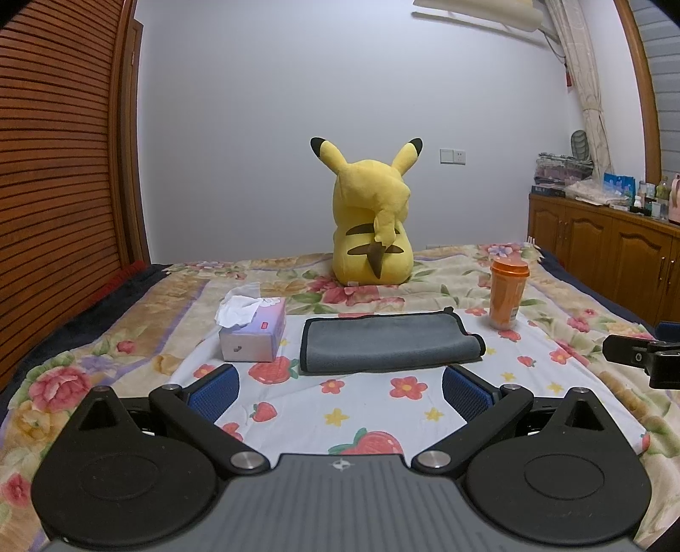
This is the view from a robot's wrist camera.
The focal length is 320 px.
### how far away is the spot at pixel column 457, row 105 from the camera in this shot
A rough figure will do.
1611 mm.

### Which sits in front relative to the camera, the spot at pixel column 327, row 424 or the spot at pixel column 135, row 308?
The spot at pixel column 327, row 424.

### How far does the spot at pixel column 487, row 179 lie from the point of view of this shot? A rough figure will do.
1787 mm.

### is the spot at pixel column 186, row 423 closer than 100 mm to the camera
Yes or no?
Yes.

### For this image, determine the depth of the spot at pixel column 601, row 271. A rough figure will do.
1216 mm.

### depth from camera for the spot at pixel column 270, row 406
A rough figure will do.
394 mm.

